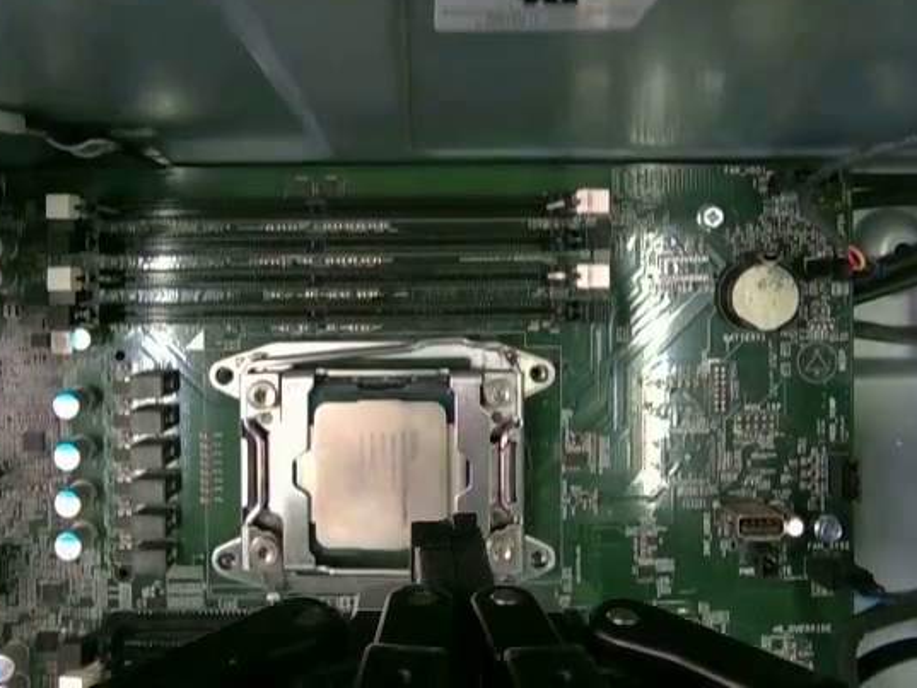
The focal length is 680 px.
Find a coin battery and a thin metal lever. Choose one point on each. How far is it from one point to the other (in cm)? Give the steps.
Coin battery: pixel (757, 297), depth ~ 19.7 cm
Thin metal lever: pixel (379, 349), depth ~ 20.0 cm
Gap across the image ~ 11.2 cm
Depth gap = 20.0 - 19.7 = 0.3 cm
Straight-line distance = sqrt(gap across the image**2 + depth gap**2) = sqrt(11.2**2 + 0.3**2) = 11.2 cm
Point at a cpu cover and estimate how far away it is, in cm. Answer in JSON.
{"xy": [262, 458], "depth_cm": 19.9}
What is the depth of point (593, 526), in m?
0.20
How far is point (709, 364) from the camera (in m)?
0.20
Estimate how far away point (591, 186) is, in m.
0.20
